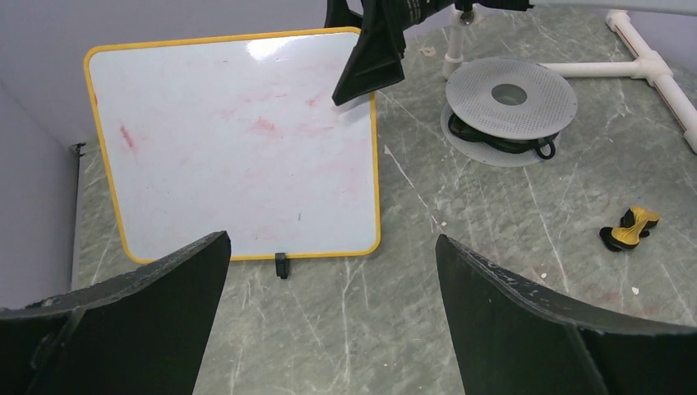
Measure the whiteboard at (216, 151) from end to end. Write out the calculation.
Actual size: about 34.8 cm
Opposite edges: (105, 160), (376, 139)
Apparent size = sqrt((376 - 105)^2 + (160 - 139)^2) = 272 px
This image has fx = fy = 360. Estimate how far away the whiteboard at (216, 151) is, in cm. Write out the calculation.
Depth = focal length * actual size / apparent size = 360 * 34.8 / 272 = 46.1 cm
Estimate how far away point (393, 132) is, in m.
0.625
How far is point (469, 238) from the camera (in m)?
0.496
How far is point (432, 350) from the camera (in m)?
0.415
